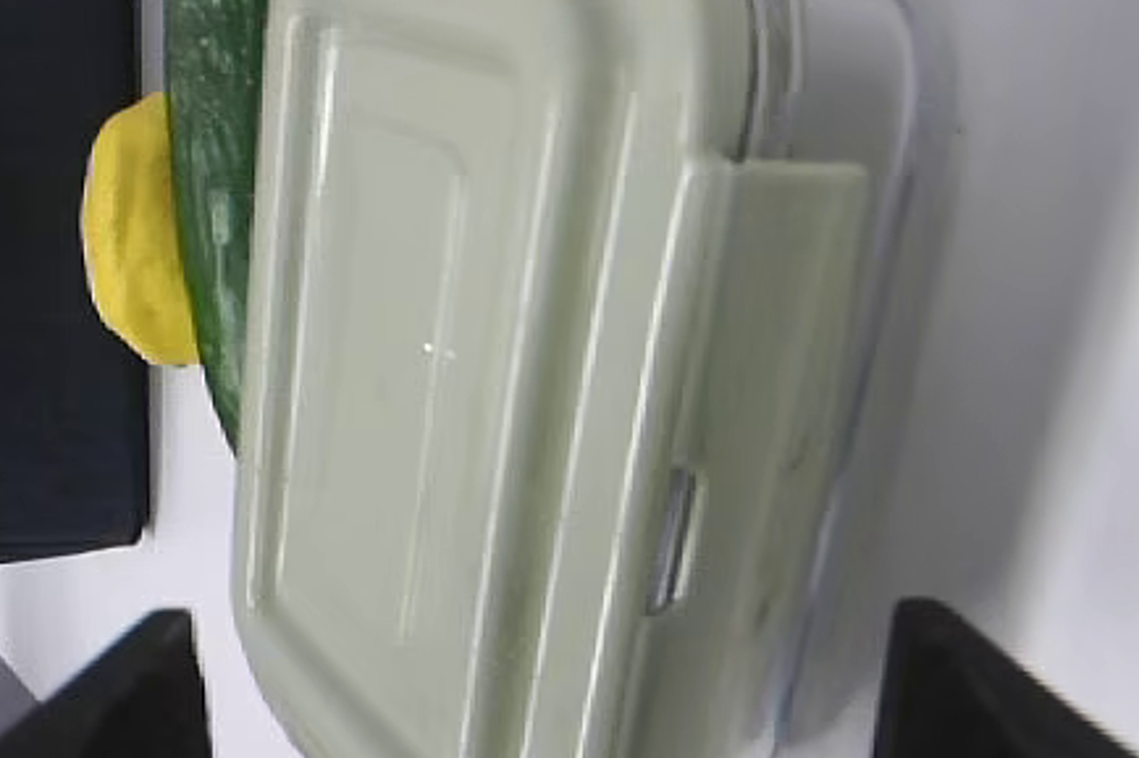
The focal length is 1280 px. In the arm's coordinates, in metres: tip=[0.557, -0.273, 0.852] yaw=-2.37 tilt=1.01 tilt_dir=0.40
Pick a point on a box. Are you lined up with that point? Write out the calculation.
Box: pixel (513, 363)
Spot straight below the gripper: (1034, 578)
Gap right in the image ≈ -0.026 m
Gap up in the image ≈ 0.029 m
Image right, in the arm's axes = (cos(yaw), sin(yaw)) = (cos(-2.37), sin(-2.37)) = (-0.717, -0.697)
Image up, in the arm's axes = (-sin(yaw), cos(yaw)) = (0.697, -0.717)
Move = gap right × image right + gap up × image up = -0.026 × (-0.717, -0.697) + 0.029 × (0.697, -0.717) = (0.039, -0.003) m
Target = tip + move = (0.557, -0.273) + (0.039, -0.003) = (0.596, -0.276) m
Distance to move = √(0.039² + (-0.003)²) = 0.039 m
Lined up (within 0.02 m)? 0.039 ≥ 0.02, so no
